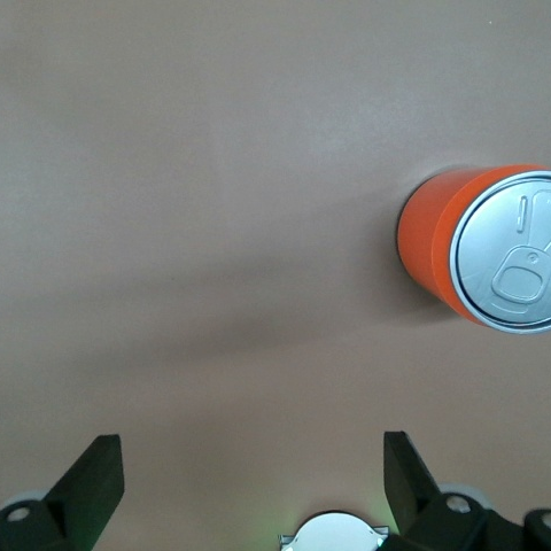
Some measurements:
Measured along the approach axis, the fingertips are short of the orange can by 284 mm.
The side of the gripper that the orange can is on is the right.
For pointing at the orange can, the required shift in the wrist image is up.
